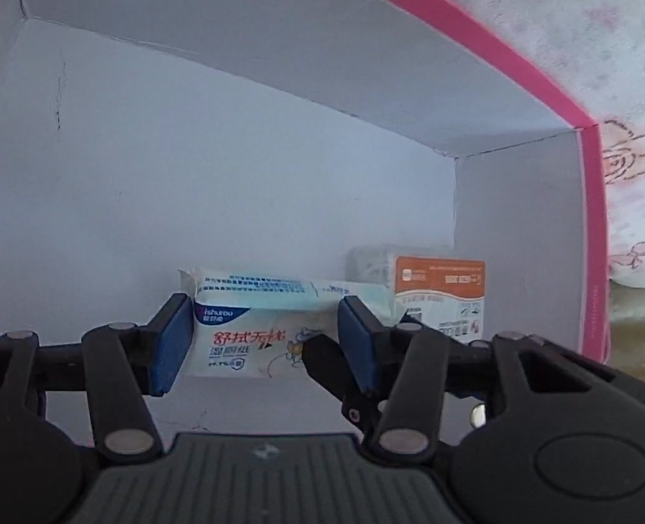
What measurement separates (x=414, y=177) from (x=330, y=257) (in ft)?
0.271

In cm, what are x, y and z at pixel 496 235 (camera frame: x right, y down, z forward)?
(10.9, -1.4, 27.9)

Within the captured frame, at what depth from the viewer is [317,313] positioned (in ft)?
0.526

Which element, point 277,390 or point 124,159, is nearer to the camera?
point 124,159

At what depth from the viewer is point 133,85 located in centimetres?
18.2

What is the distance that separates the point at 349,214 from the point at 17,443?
0.212 meters

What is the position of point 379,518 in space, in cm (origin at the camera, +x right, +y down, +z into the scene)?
(0.8, 3.2, 5.2)

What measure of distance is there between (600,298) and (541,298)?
0.122 ft

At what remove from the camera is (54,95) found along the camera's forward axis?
0.527 feet

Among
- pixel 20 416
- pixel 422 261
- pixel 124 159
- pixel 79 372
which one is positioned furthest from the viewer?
pixel 422 261

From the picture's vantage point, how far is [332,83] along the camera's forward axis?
21.4cm

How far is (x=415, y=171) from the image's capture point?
0.283m

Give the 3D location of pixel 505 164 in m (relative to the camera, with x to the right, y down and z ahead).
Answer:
(0.117, -0.058, 0.277)

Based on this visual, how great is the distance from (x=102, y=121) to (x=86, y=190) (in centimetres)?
3.1

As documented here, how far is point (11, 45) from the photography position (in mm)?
147

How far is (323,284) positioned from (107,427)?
107mm

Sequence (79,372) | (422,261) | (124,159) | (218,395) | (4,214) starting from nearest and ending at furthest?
(79,372) < (4,214) < (124,159) < (218,395) < (422,261)

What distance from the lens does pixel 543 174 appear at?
254 mm

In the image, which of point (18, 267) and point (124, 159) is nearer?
point (18, 267)

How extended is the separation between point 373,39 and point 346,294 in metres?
0.100

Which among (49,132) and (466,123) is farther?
(466,123)

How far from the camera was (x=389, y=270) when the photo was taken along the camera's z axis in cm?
22.8

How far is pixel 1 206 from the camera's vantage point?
14.9 cm
